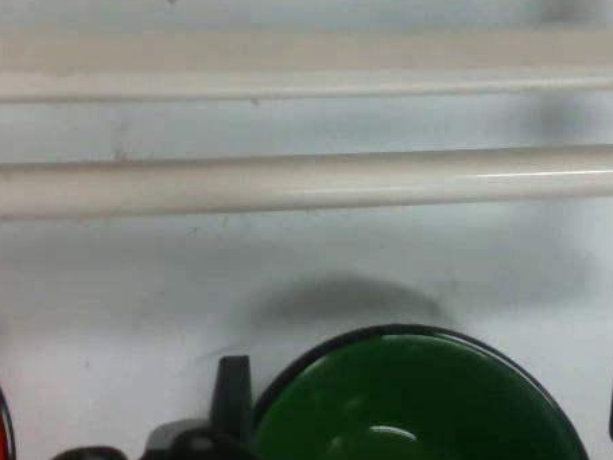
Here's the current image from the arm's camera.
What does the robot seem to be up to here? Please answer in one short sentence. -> It seems to be moving toward or working near some enamel-like dishes on a white surface.
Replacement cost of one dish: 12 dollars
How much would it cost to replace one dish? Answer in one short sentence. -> Replacing one dish would cost 12 dollars.
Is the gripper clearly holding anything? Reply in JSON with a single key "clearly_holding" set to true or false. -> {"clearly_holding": false}
Give me the range from the camera to the point at (588, 242). (Unit: millimeters) -> Approximately 440 mm.
closest to cam between the handle at (307, 180) and the green bowl at (430, 432)? -> Looks like the handle.
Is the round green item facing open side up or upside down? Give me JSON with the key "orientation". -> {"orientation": "open side up"}
Which would the camera see as farther away: the point at (411, 246) or the point at (536, 424)? -> The more distant is the point at (411, 246).
How far from the camera would you say the point at (160, 316) is? (Unit: millimeters) -> It's about 394 mm away.
